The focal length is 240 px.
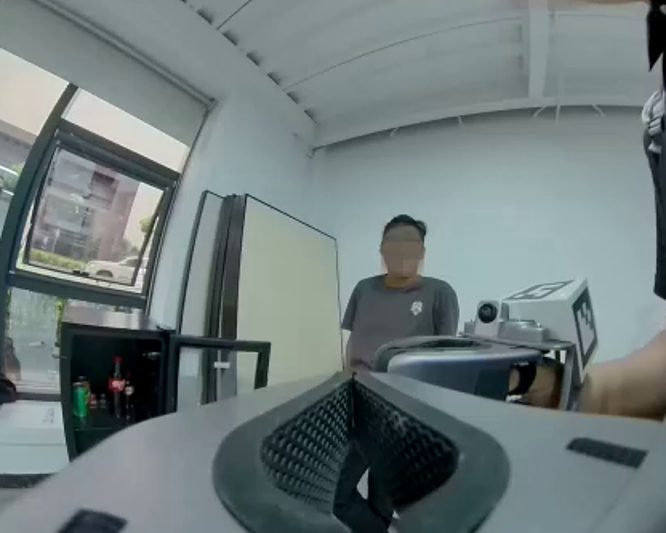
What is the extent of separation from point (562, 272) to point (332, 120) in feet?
7.631

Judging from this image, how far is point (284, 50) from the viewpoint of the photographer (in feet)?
4.680

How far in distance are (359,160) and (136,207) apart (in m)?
1.840

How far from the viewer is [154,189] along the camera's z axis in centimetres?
148.4

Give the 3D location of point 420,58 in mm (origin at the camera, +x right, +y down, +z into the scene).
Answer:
(607, -1506, 1336)

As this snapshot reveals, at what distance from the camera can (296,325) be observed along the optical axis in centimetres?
147.9

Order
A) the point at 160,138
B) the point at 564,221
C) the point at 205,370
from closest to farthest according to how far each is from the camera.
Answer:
the point at 205,370 < the point at 564,221 < the point at 160,138

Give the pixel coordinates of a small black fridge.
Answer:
[114,402]

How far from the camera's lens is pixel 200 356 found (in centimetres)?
84.2

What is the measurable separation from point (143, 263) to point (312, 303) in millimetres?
1287

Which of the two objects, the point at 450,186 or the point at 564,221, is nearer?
the point at 564,221

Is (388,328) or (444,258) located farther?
(444,258)

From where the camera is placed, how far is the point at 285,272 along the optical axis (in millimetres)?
1488

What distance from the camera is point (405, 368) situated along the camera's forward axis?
12.9cm

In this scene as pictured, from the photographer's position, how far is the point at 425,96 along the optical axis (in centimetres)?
167.0

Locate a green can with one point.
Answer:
[80, 399]

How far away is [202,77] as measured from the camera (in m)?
1.379

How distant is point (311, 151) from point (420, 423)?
2616mm

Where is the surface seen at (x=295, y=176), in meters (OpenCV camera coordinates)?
(-0.359, -0.839, 2.170)
